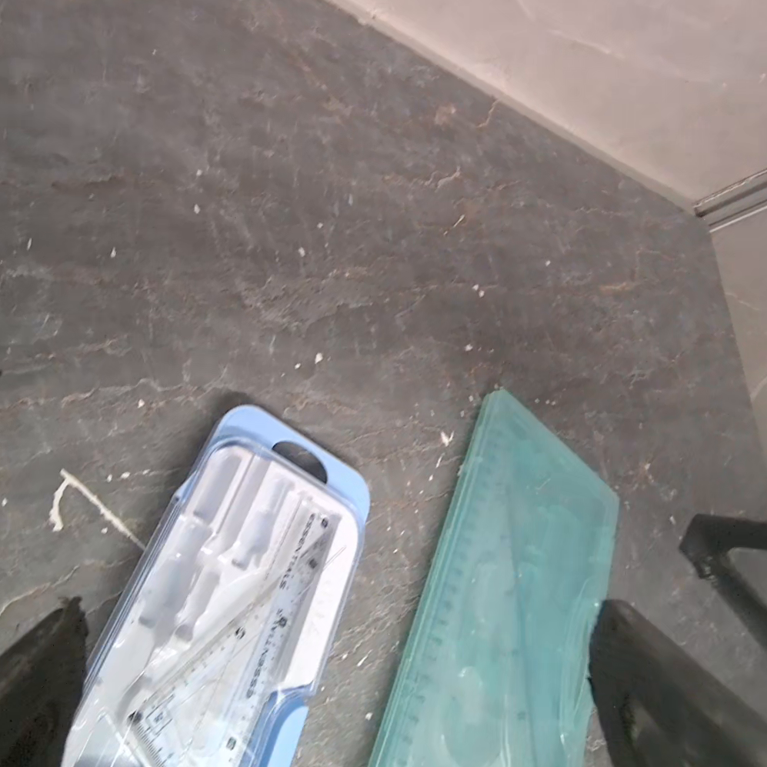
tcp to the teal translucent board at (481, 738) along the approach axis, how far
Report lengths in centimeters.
12.2 centimeters.
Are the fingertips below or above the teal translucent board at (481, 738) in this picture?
Above.
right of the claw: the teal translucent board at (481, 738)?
Yes
